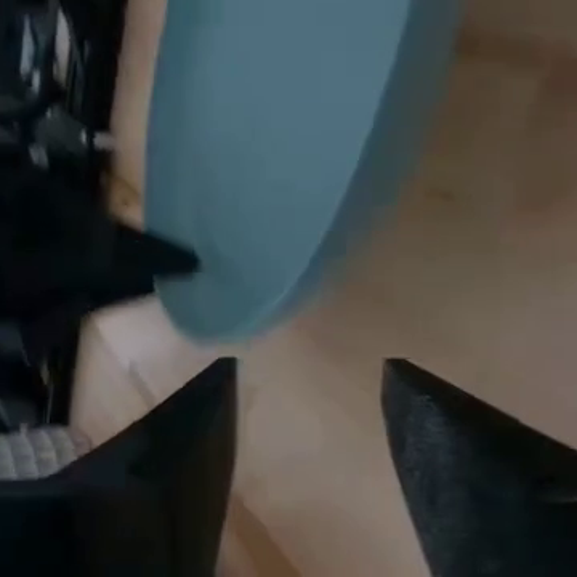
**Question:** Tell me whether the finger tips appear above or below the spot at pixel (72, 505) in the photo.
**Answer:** above

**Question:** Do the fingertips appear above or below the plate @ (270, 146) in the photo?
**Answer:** below

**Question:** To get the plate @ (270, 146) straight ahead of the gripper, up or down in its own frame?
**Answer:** up

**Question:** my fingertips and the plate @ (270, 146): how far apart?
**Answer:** approximately 4.3 inches

